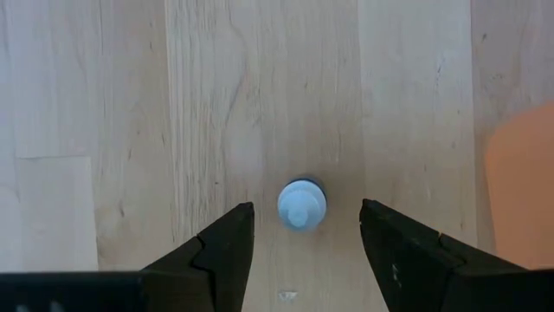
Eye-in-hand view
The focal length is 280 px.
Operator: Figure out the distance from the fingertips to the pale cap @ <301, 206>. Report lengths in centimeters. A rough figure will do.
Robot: Around 2 cm.
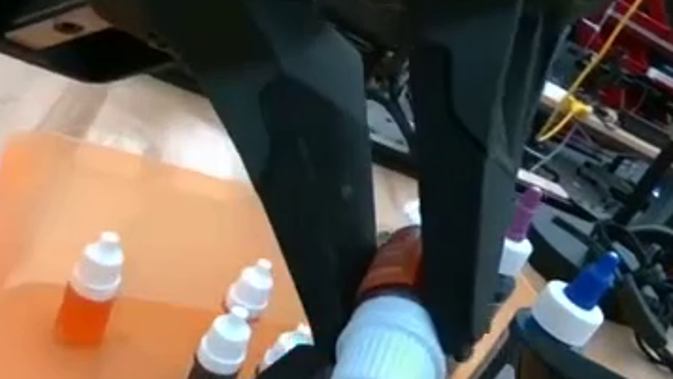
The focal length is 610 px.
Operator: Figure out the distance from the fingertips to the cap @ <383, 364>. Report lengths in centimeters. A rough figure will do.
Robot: Around 2 cm.
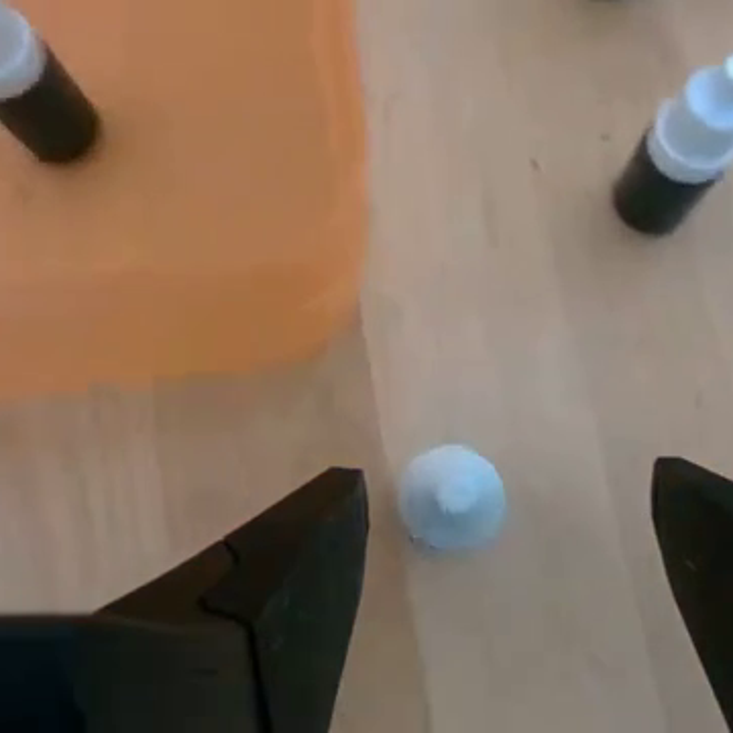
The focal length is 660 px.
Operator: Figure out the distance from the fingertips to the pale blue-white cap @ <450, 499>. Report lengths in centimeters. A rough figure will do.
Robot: Around 2 cm.
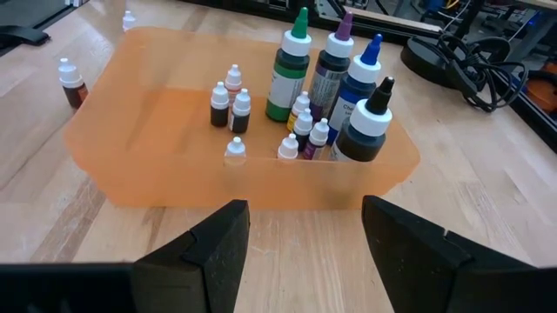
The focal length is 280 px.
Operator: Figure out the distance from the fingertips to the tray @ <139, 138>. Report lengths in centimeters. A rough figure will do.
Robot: Around 22 cm.
